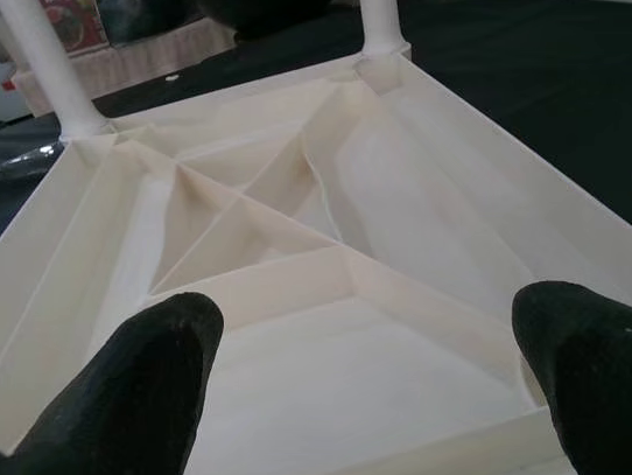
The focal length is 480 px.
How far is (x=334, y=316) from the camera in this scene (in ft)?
0.691

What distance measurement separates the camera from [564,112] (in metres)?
0.334

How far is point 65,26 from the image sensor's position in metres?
0.992

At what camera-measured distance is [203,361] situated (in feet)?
0.300

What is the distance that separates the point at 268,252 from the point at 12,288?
14.5 cm

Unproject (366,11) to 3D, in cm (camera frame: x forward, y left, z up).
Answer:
(43.3, -4.7, 20.6)

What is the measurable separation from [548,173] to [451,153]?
0.093 metres

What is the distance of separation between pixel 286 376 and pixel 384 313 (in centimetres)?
4.9

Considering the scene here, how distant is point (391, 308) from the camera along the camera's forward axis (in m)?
0.202

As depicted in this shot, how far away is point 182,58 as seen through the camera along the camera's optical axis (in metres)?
1.069

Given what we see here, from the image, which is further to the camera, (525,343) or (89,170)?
(89,170)

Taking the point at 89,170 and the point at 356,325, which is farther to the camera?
the point at 89,170

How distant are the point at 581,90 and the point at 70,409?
405 mm

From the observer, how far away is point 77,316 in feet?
0.830

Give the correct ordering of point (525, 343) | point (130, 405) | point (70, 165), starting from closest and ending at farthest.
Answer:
point (130, 405) < point (525, 343) < point (70, 165)

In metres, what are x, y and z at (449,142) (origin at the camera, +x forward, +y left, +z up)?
(0.297, -0.085, 0.060)

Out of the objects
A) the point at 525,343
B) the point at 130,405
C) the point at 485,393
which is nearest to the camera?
the point at 130,405

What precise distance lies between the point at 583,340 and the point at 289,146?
267 millimetres

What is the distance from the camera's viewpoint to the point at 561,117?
328 mm

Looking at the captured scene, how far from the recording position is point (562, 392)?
0.259ft

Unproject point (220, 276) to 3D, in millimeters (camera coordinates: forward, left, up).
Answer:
(213, 42, -17)

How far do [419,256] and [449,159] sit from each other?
0.257 feet

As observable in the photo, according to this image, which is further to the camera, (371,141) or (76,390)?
(371,141)
